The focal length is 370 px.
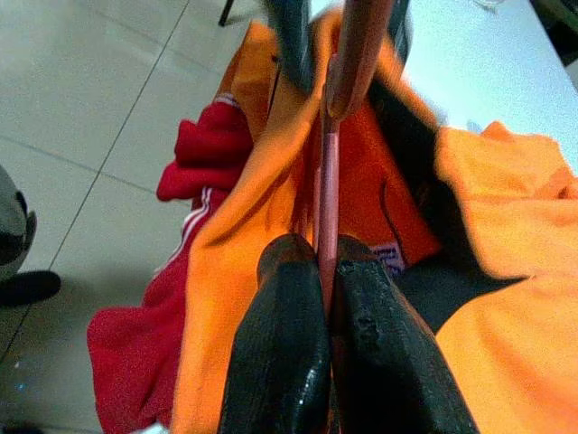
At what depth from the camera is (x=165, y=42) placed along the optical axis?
3.910 ft

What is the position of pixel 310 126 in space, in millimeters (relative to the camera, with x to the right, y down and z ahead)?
(8, -31, 130)

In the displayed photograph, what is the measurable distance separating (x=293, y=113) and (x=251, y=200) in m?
0.036

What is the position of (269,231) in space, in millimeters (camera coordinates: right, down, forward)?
(-8, 8, 161)

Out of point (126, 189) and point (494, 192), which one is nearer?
point (494, 192)

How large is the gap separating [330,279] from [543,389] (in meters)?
0.176

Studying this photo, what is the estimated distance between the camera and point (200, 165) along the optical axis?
253mm

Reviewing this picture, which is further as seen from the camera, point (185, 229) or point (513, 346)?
point (185, 229)

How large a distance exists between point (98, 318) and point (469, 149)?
36.0 cm

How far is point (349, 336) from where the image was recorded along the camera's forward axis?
0.201ft

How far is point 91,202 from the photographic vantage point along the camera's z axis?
2.827ft

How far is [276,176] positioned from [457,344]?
123 millimetres

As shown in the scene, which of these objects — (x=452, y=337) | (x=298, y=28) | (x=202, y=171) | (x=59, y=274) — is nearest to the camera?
(x=298, y=28)

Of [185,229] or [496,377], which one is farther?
[185,229]

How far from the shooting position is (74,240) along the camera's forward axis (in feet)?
2.657

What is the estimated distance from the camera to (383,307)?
0.207 ft

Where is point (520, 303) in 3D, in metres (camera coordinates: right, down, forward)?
(0.124, 0.048, 0.194)

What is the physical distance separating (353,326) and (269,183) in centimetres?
8.6

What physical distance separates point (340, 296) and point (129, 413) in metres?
0.227

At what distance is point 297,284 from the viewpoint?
0.219ft

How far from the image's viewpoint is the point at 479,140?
15.27 inches

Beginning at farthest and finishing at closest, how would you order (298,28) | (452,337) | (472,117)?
(472,117) → (452,337) → (298,28)

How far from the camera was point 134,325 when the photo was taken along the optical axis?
230mm
